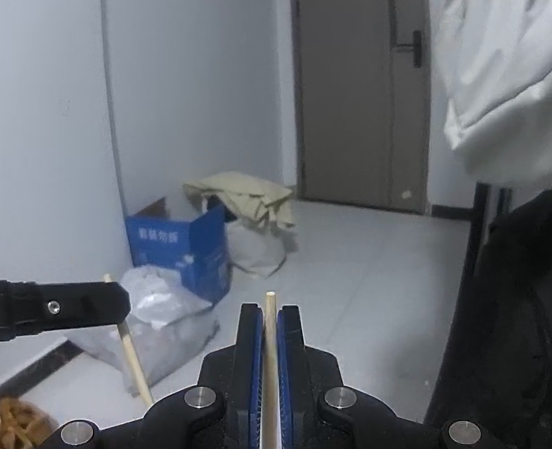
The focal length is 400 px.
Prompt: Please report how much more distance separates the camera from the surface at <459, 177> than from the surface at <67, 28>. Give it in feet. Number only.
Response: 3.8

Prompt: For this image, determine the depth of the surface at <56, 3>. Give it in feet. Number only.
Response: 3.1

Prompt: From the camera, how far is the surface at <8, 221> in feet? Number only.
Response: 3.1

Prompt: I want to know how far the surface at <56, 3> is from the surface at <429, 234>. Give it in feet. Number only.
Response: 6.6

